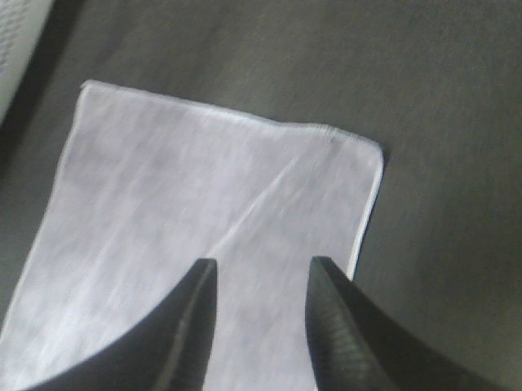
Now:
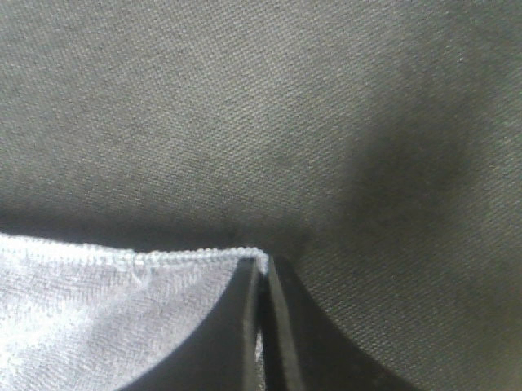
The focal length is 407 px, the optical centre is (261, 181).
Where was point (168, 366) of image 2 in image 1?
on the gripper
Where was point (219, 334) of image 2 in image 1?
on the gripper
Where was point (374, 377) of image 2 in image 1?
on the gripper
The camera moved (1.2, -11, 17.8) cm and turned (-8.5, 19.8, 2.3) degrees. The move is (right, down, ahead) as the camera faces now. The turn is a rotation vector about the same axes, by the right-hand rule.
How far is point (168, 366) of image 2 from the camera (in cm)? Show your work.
In image 1: it moves with the camera, so can't triangulate
Depth ≈ 6.6 cm
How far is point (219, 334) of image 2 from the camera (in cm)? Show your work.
In image 1: it moves with the camera, so can't triangulate
Depth ≈ 7.7 cm
